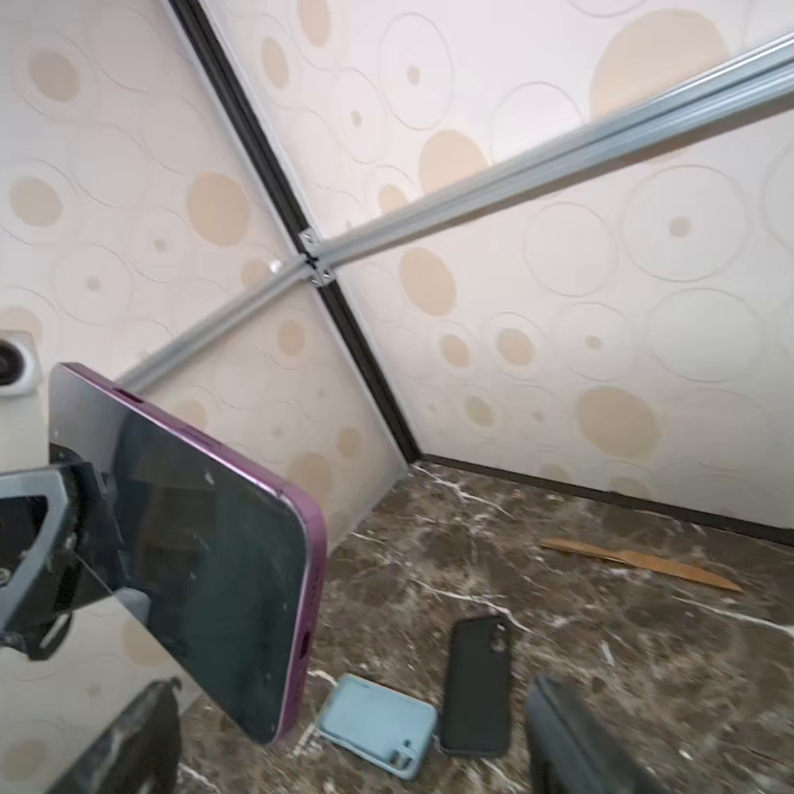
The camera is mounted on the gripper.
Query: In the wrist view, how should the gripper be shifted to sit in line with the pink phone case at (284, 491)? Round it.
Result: 0.02 m to the left; 0.02 m up
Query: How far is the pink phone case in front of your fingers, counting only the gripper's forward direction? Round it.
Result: Approximately 0.04 m
